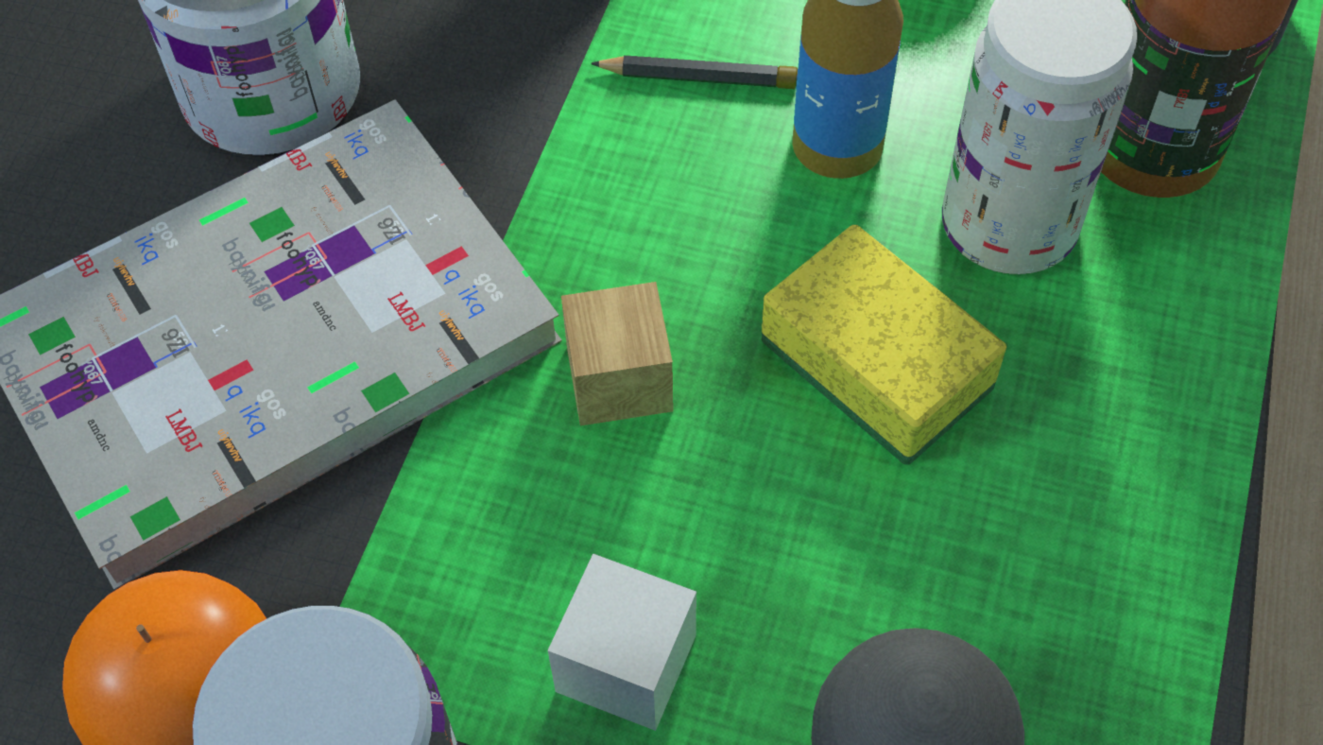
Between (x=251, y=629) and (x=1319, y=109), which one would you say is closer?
(x=251, y=629)

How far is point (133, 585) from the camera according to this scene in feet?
1.978

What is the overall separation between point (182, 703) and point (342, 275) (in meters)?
0.212

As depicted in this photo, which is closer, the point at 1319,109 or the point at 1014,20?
the point at 1014,20

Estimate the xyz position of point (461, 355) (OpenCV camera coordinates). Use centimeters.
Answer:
(-8.2, -0.7, 69.9)

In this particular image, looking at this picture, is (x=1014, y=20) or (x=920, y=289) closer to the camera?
(x=1014, y=20)

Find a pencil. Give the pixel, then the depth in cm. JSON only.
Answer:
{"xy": [702, 71], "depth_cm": 79.3}

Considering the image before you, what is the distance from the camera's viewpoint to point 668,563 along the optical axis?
67.1 cm

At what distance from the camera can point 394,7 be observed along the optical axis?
82.9 cm

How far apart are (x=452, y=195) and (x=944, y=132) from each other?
0.229 m

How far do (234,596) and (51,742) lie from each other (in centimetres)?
10.0

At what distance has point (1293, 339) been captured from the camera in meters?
1.663

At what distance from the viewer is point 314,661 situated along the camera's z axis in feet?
1.680

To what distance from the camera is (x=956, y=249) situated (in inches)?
29.48

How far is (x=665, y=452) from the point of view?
2.288ft

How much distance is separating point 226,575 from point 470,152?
8.99 inches

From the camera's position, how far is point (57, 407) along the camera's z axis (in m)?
0.688

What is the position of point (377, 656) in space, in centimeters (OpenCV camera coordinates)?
(-8.6, 8.6, 51.3)
